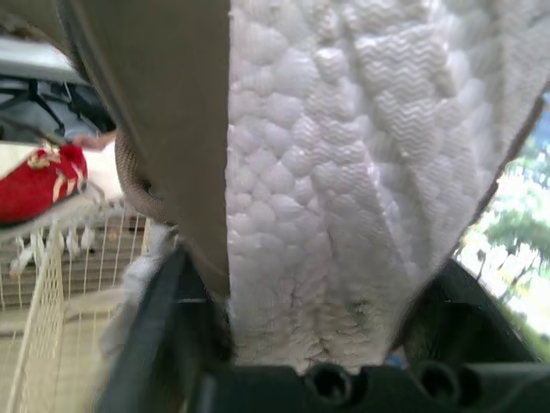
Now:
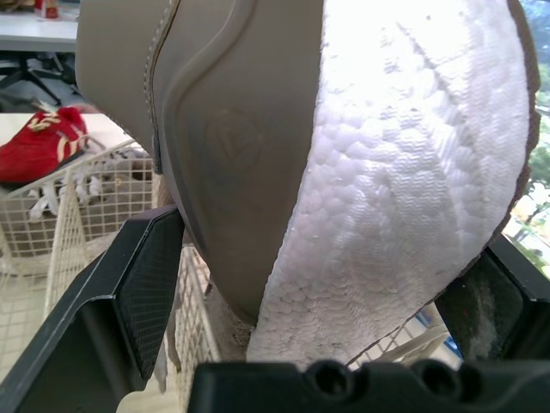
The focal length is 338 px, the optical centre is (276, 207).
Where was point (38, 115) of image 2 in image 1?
[38, 152]
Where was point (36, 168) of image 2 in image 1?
[27, 207]
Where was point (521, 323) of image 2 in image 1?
on the gripper
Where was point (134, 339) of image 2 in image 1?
on the gripper
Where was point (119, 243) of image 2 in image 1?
on the gripper
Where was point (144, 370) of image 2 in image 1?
on the gripper
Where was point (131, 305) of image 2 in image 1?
on the gripper
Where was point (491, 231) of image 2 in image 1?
on the gripper
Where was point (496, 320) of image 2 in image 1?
on the gripper
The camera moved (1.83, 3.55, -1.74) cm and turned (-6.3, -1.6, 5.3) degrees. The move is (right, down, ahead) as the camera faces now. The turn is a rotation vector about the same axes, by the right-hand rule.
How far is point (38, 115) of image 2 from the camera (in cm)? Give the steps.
Match in image 1: (38, 152)
Lens distortion: small
Corrected for the turn = (38, 152) rotated by (6.3, 1.6, -5.3) degrees = (41, 137)
Parallax in y = 137 - 115 = 22 px
Pixels from centre = 137 - 207 = -70 px
Depth = (focal length * move down - pixels from centre * move ahead) / parallax = (338 * 3.55 - (-70) * (-1.74)) / 22 = (1199.9 - 121.8) / 22 = 1078.1 / 22 = 49.0 cm
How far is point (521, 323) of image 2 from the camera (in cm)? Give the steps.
Match in image 1: it moves with the camera, so can't triangulate
Depth by eye ≈ 6.1 cm
